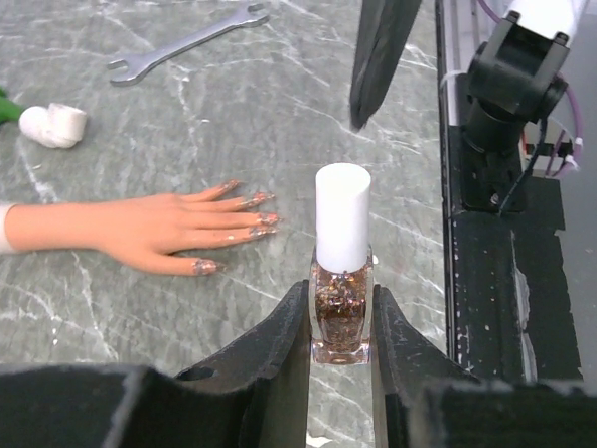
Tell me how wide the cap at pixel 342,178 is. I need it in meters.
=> Around 0.014 m, I'd say.
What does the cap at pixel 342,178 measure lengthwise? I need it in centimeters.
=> Around 3.2 cm long.
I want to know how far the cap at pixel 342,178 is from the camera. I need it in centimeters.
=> It's 11.9 cm away.
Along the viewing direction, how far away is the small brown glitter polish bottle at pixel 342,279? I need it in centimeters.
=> About 13.1 cm from the camera.
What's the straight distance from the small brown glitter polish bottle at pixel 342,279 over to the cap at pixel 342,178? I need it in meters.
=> I'd say 0.031 m.
